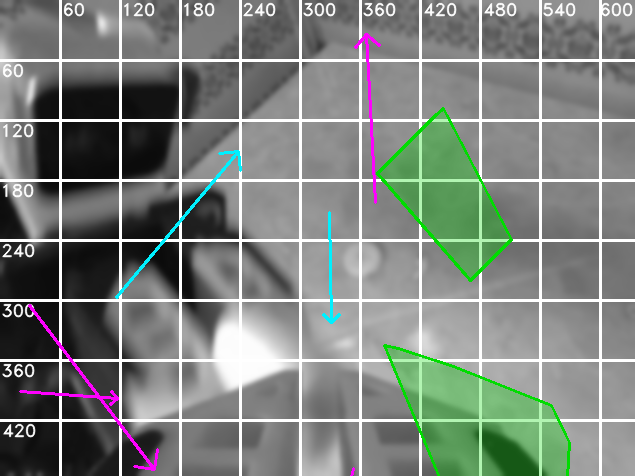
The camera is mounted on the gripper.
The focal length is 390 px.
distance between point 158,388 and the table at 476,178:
50.1cm
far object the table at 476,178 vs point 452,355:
The table at 476,178
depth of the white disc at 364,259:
48.2cm
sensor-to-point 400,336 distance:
43.7cm
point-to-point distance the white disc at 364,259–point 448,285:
10.3cm
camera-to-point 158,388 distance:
10.2cm
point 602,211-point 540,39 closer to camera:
Point 602,211
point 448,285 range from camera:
45.2cm
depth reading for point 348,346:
44.9cm
